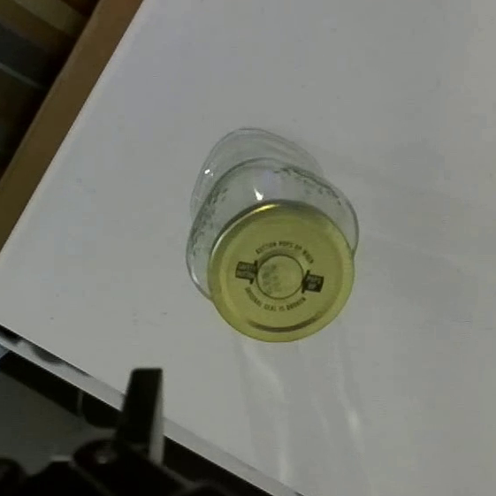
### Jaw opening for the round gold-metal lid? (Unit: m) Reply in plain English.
The round gold-metal lid is roughly 0.065 m across.

